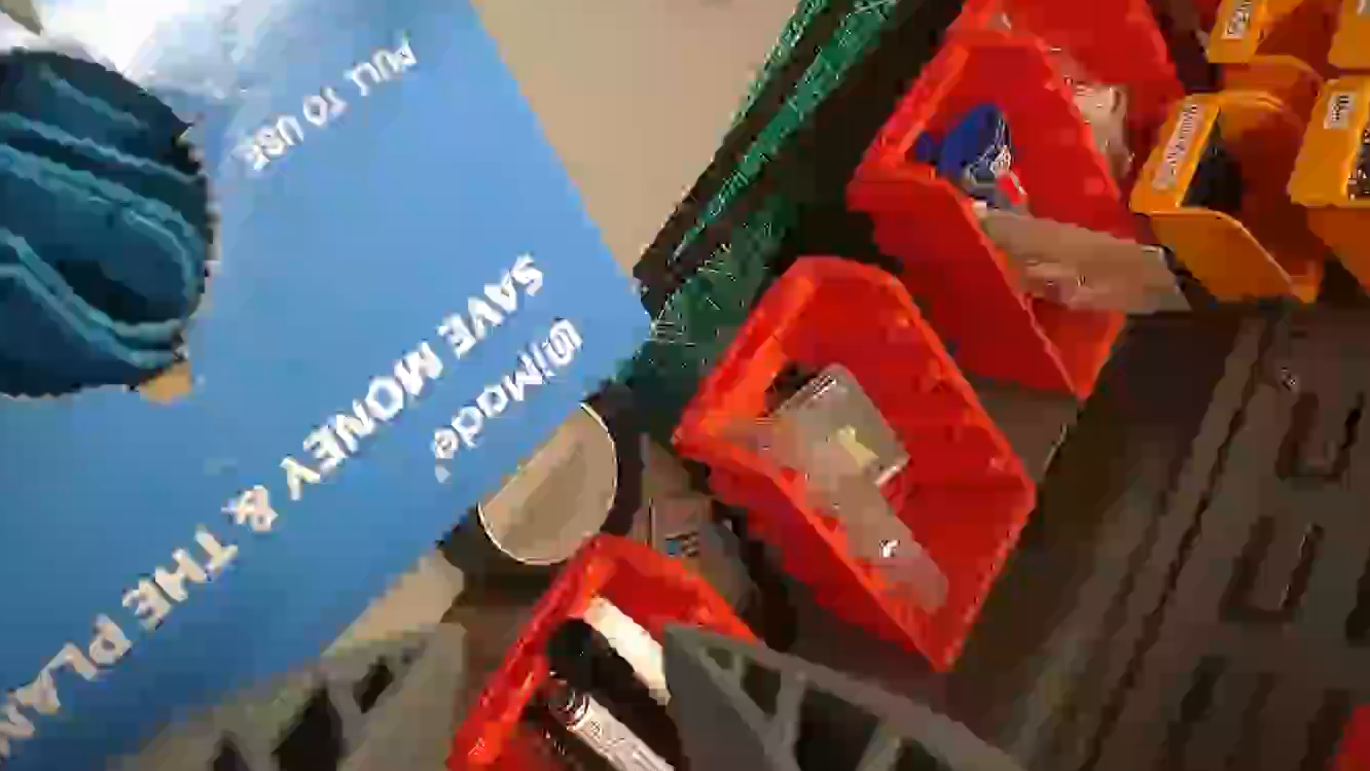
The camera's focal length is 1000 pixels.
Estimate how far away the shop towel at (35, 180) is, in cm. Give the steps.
True size ≈ 5.6 cm
Endpoints: (12, 396), (50, 49)
Apparent size = √((50 - 12)² + (396 - 49)²) = 349 px
Depth = focal length × true size / apparent size = 1000 × 5.6 / 349 = 16.0 cm
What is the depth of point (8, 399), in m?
0.151
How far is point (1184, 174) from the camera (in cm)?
46.7
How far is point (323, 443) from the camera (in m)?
0.181
